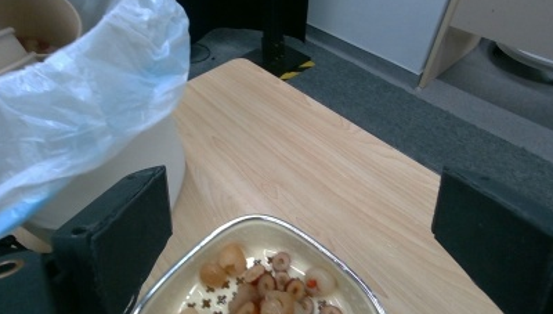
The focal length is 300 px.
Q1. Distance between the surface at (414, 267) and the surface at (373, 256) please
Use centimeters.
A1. 4.4 cm

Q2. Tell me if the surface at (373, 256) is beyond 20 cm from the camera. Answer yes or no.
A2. Yes

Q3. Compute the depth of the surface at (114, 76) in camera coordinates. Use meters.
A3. 0.213 m

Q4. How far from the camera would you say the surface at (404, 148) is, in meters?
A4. 1.256 m

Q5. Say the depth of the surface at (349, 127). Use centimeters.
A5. 48.3 cm

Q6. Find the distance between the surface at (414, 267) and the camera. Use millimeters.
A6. 332 mm

